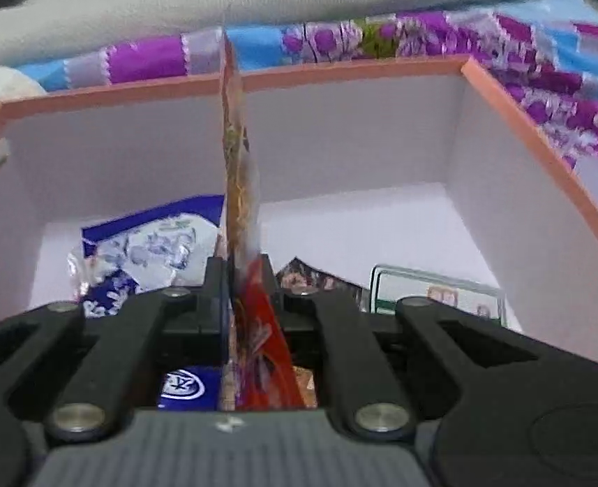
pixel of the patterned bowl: Not visible
